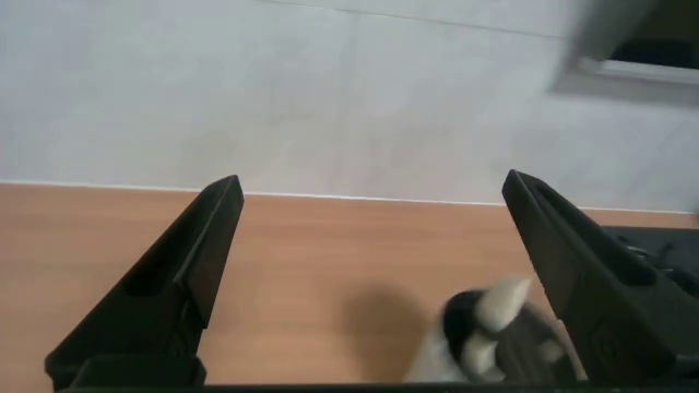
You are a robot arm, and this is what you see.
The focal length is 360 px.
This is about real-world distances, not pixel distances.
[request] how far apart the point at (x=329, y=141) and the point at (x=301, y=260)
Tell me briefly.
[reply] Somewhere around 25.5cm.
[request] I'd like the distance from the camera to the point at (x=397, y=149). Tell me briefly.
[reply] Close to 76.7cm.
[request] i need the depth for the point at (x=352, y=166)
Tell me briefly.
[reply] Estimated at 78.6cm.
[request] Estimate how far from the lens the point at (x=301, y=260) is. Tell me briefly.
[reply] Roughly 64.6cm.
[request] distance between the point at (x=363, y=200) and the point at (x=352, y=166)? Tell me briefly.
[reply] Roughly 8.8cm in a straight line.
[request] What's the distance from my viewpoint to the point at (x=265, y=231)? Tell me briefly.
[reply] The point at (x=265, y=231) sits about 68.8cm away.
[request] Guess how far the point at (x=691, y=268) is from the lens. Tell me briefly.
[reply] About 82.5cm from the camera.
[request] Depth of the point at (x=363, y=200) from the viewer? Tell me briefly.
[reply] About 82.4cm.
